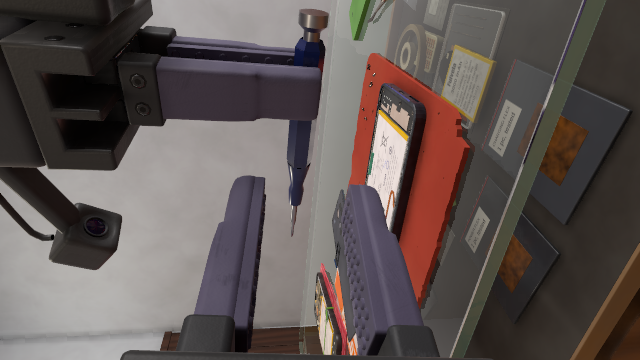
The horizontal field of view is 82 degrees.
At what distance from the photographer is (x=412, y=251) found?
0.785ft

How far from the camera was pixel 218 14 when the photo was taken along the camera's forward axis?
1444 millimetres

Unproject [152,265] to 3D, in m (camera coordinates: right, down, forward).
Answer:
(-0.882, 0.450, 1.944)

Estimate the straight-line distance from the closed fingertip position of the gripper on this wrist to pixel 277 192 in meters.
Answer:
1.729

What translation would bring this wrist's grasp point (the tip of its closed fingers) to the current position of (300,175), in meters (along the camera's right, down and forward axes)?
(-0.003, -0.008, 0.032)

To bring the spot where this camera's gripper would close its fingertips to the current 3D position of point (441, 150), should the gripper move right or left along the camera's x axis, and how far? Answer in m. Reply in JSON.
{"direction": "right", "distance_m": 0.072}

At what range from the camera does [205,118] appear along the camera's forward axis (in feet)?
0.416

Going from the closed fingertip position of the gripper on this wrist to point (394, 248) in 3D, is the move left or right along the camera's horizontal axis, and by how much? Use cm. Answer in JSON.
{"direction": "right", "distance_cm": 2.6}

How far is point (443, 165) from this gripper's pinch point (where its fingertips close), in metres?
0.103

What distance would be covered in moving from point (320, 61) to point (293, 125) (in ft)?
0.092

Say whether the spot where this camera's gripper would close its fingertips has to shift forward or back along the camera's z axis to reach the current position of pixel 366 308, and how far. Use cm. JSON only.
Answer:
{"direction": "back", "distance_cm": 3.9}

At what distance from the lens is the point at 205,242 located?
1.923 meters

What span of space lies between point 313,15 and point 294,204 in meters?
0.084

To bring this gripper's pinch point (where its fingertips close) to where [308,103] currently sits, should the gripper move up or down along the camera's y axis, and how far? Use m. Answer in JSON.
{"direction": "up", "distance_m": 0.033}

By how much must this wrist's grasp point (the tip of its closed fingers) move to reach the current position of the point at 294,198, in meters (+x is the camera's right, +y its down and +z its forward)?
(-0.007, 0.002, 0.041)

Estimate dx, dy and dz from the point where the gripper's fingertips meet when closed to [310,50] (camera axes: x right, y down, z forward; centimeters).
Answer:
(0.2, -5.2, 0.0)

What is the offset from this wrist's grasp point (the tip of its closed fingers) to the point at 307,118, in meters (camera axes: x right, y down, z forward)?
(0.001, -0.029, 0.004)

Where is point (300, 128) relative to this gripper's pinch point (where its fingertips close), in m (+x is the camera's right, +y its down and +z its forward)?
(-0.003, -0.027, 0.018)

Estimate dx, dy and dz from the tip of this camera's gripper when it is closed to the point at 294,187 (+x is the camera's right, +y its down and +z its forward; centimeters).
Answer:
(-0.6, -0.3, 3.8)
